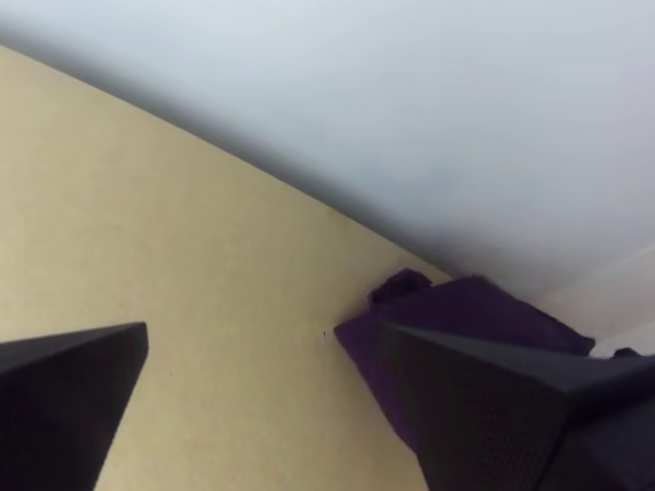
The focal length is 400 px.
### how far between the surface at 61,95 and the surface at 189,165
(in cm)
It comes to 15.7 centimetres.

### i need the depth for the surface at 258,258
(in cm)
About 40.7 centimetres from the camera.

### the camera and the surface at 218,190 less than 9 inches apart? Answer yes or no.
no

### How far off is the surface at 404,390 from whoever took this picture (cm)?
About 9.7 centimetres.

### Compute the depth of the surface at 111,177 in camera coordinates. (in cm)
Somewhere near 31.9 centimetres.

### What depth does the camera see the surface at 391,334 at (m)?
The camera is 0.106 metres from the surface at 391,334.

